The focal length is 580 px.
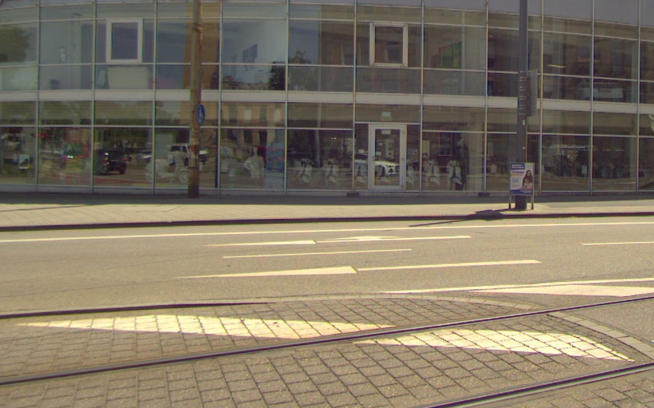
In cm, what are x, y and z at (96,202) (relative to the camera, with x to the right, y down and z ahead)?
(-604, -9, 1640)

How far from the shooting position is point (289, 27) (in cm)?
2157

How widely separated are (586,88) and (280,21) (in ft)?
35.6

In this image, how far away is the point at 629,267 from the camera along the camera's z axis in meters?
7.23

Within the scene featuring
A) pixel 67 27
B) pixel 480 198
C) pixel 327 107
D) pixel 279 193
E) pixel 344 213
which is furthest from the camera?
pixel 67 27

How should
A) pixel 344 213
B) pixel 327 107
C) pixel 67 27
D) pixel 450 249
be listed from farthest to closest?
pixel 67 27, pixel 327 107, pixel 344 213, pixel 450 249

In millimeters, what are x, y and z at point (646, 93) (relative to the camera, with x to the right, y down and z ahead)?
(13141, -4320, 21944)

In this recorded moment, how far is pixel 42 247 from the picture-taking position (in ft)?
33.0

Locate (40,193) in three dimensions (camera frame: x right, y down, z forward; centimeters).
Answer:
(-877, -37, 1939)

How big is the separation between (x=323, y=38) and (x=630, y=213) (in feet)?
47.2

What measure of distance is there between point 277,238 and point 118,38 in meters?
18.0

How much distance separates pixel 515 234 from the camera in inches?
417

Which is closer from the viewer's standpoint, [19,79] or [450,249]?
[450,249]

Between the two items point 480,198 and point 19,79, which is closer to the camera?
point 480,198

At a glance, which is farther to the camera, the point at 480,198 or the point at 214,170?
the point at 214,170

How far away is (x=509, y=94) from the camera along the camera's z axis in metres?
18.8

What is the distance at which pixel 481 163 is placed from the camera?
18.9m

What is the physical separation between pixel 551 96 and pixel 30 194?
677 inches

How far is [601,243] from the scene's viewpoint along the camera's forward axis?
920 centimetres

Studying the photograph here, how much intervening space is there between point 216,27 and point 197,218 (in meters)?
11.8

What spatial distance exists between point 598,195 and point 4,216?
16.6 m

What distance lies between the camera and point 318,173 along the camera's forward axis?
2095 centimetres

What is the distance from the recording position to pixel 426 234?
35.9 feet
